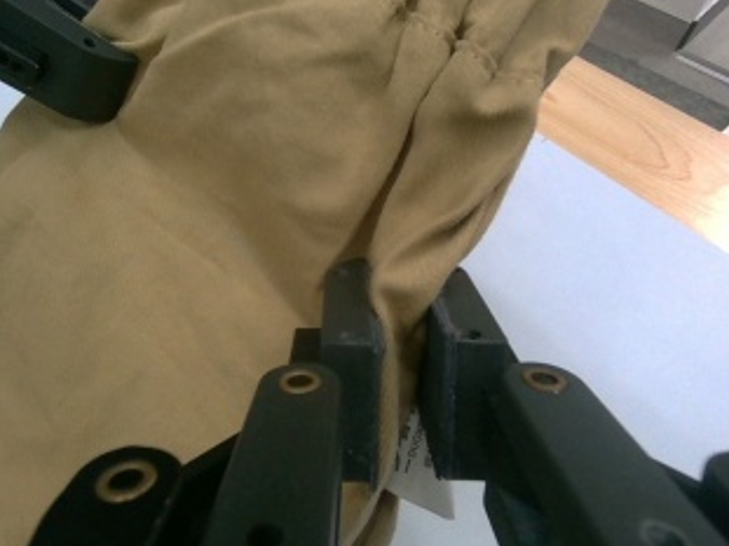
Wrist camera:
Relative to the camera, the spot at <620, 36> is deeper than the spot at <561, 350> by 50 inches.
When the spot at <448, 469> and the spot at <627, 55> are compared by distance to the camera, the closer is the spot at <448, 469>.
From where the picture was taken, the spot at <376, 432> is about 3 inches away.
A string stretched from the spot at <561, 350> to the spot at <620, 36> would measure 62 inches.
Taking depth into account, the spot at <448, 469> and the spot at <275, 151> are 3 inches apart.
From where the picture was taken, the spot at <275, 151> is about 4 inches away.
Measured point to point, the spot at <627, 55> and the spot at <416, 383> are 64 inches apart.
